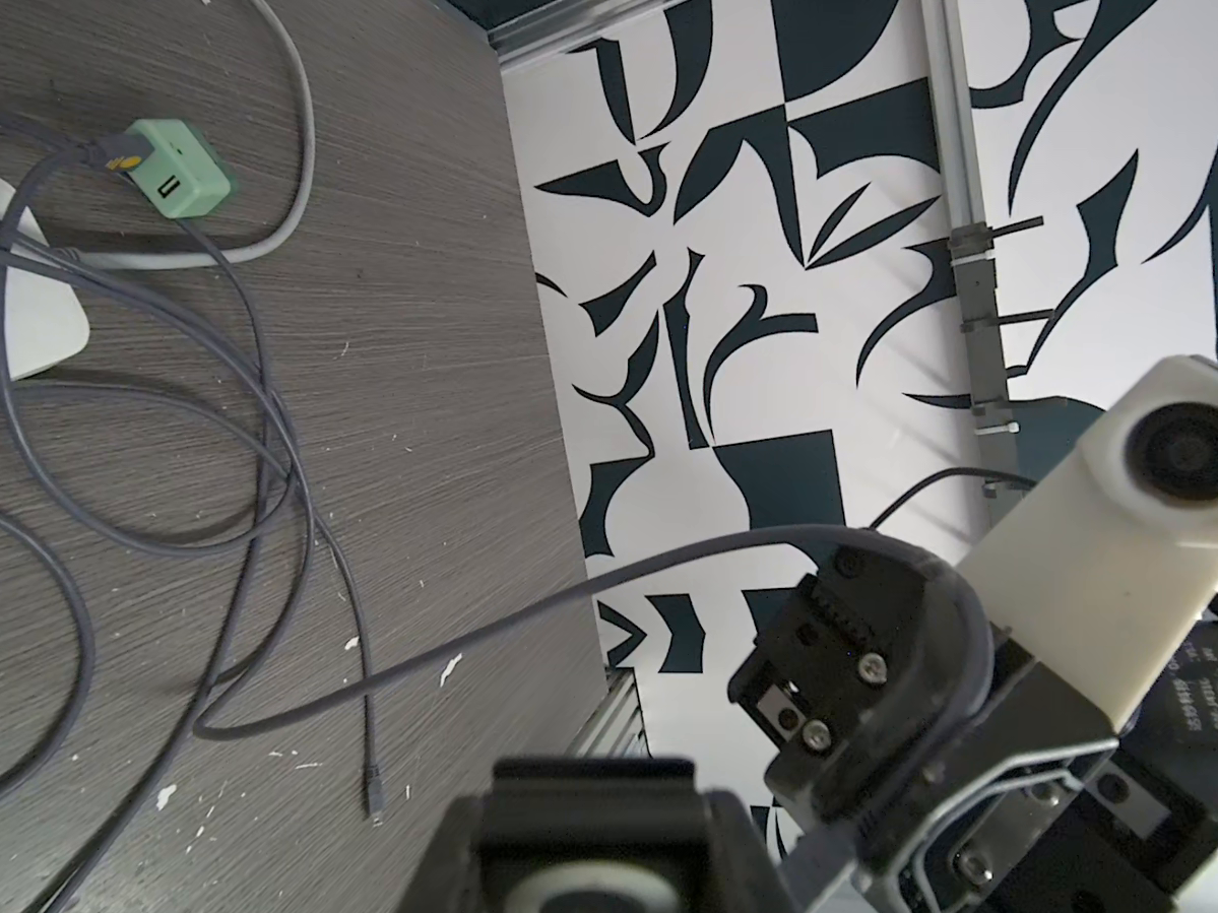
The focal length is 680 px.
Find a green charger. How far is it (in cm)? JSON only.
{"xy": [187, 181], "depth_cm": 34.4}
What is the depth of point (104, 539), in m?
0.32
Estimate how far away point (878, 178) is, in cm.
70.3
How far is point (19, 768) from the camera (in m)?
0.28
